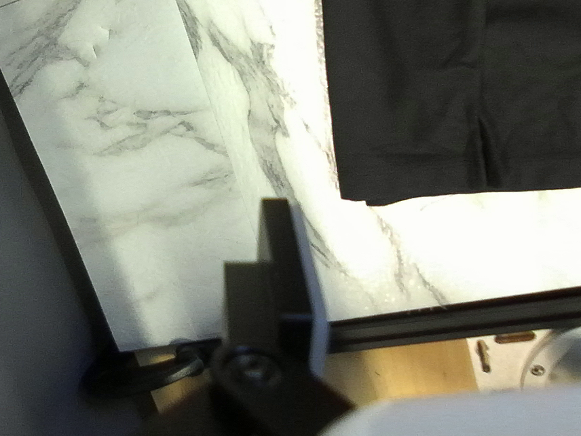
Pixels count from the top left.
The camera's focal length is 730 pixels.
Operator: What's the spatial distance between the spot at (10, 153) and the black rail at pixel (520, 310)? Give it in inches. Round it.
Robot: The distance is about 16 in.
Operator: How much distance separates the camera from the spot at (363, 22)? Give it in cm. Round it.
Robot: It's 50 cm away.
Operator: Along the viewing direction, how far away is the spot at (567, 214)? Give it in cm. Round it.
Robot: Depth: 53 cm.
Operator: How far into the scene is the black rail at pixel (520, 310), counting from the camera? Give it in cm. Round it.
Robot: Its depth is about 57 cm.
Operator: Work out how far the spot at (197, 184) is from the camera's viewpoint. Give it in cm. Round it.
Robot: Depth: 57 cm.
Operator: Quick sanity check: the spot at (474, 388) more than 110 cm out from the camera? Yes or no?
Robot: no
